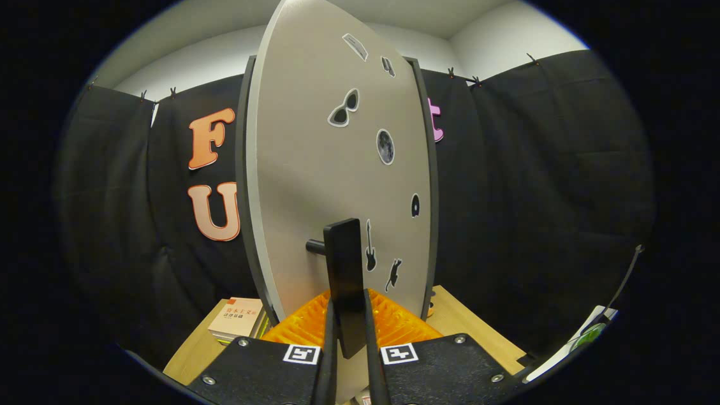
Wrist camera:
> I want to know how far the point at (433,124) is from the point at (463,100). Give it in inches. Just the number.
11.1
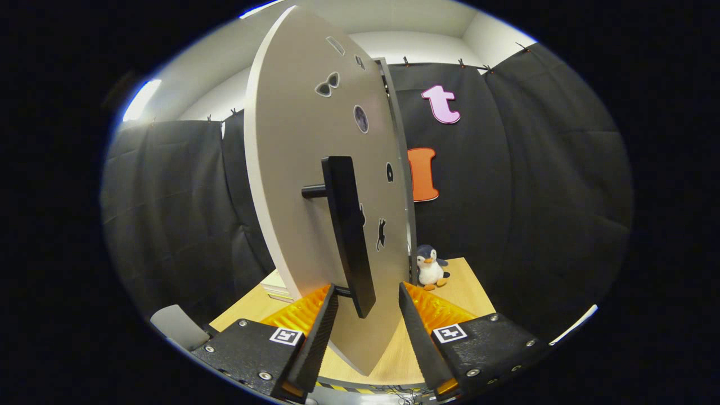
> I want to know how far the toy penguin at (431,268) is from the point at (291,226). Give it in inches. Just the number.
27.8
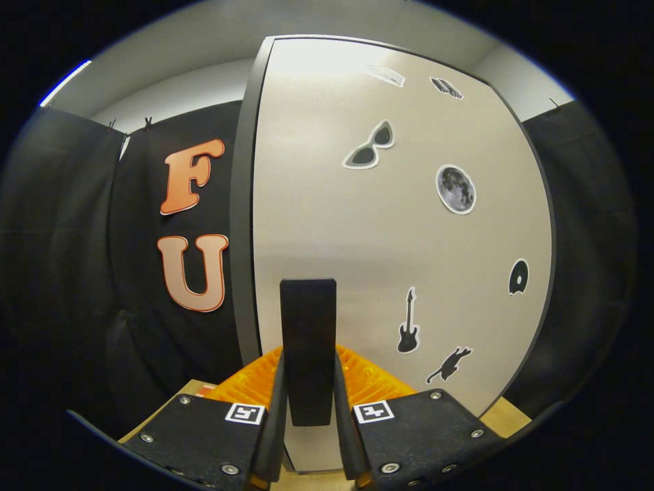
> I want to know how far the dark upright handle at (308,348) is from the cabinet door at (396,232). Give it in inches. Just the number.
4.3
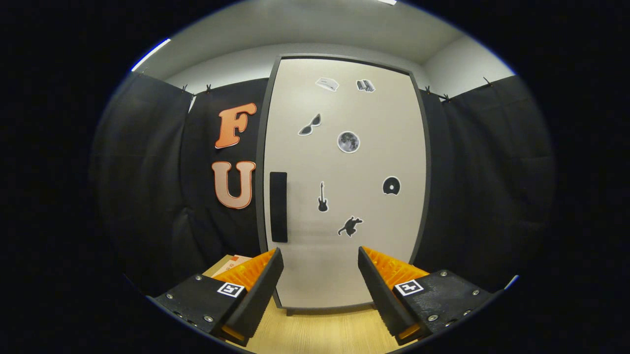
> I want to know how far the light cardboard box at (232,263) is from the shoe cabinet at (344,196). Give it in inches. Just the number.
23.6
